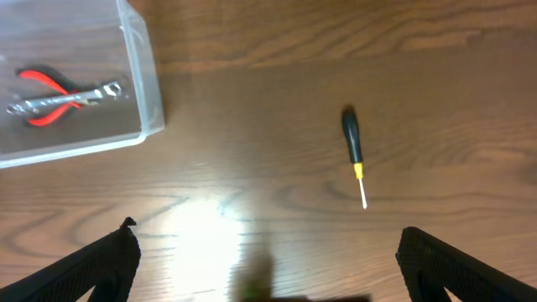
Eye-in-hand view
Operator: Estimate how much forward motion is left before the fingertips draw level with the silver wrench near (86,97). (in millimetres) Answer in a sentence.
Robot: In the gripper's forward direction, the gap from the tips to the silver wrench near (86,97) measures 313 millimetres.
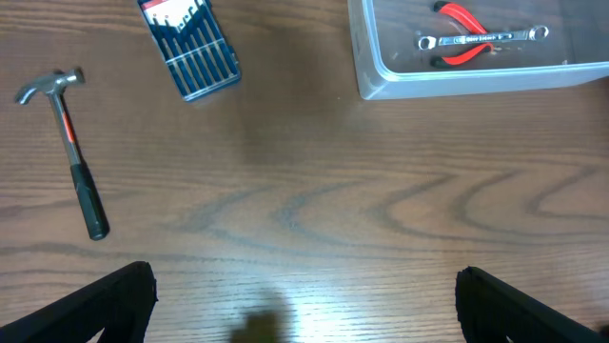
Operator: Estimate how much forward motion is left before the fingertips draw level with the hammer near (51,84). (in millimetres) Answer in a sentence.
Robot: In the gripper's forward direction, the gap from the tips to the hammer near (51,84) measures 261 millimetres.
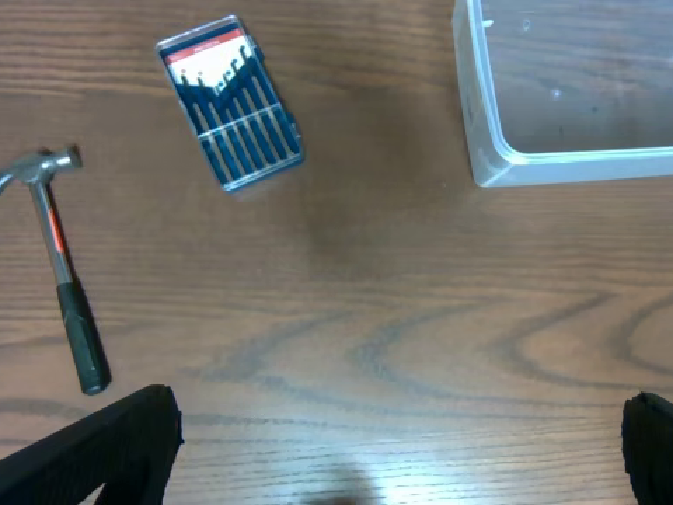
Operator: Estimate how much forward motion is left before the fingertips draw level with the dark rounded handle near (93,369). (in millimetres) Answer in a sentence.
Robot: In the gripper's forward direction, the gap from the tips to the dark rounded handle near (93,369) measures 179 millimetres.
